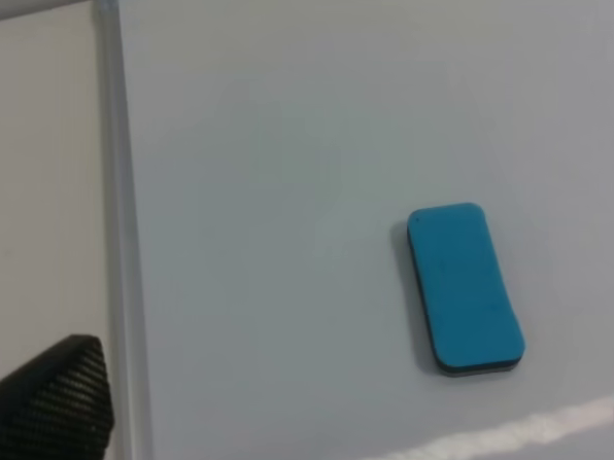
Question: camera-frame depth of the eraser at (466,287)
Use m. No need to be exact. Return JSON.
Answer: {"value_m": 0.39}

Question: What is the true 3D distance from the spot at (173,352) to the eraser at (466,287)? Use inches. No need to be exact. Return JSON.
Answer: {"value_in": 7}

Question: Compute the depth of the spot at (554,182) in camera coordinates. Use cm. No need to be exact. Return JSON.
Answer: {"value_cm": 44}

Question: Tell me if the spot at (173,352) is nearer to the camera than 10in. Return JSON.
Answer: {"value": false}

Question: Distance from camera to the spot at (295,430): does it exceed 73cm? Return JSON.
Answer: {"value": false}

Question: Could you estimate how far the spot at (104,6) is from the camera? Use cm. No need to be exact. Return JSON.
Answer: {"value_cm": 55}

